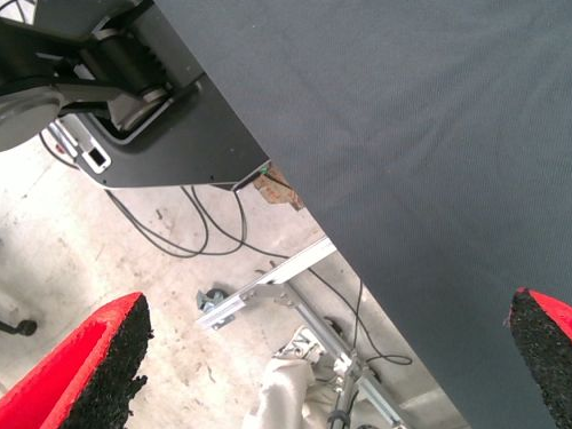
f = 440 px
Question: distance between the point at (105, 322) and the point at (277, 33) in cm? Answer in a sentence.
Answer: That's roughly 18.9 cm.

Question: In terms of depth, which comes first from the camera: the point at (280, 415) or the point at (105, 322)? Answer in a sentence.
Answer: The nearer one is the point at (105, 322).

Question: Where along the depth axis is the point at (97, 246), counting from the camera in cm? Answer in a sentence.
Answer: It's roughly 166.3 cm from the lens.

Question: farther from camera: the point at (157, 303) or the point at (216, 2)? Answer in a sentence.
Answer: The point at (157, 303) is more distant.

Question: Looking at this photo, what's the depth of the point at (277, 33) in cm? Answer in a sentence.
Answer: I'd estimate 23.0 cm.

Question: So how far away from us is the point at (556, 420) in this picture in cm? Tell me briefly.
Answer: 8.5 cm.

